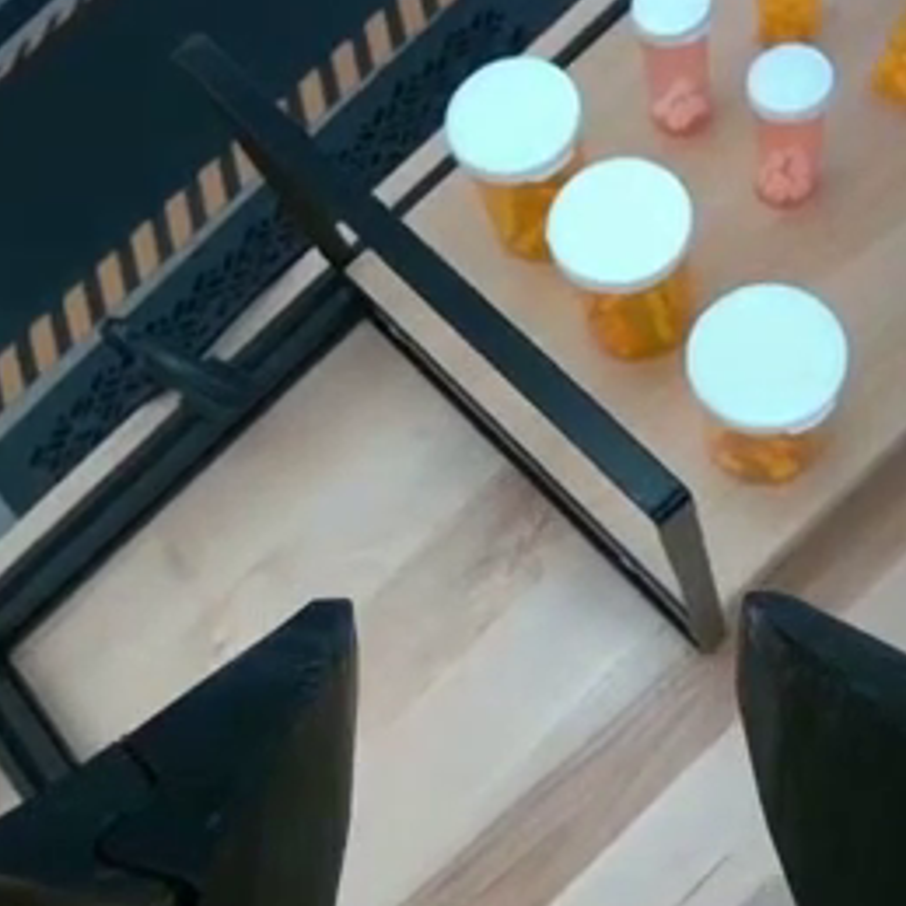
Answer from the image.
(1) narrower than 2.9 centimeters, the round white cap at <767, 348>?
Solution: Nope.
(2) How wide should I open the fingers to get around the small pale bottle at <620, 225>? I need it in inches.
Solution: From the image, the width of the small pale bottle at <620, 225> is estimated at 1.6 inches.
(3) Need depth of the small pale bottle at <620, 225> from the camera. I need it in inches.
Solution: The distance from the camera to the small pale bottle at <620, 225> is 13.9 inches.
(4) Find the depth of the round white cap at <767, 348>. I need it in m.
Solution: The round white cap at <767, 348> lies at roughly 0.328 meters from the camera.
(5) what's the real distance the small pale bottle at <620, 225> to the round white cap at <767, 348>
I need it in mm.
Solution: Measured point to point, the small pale bottle at <620, 225> and the round white cap at <767, 348> are 61 millimeters apart.
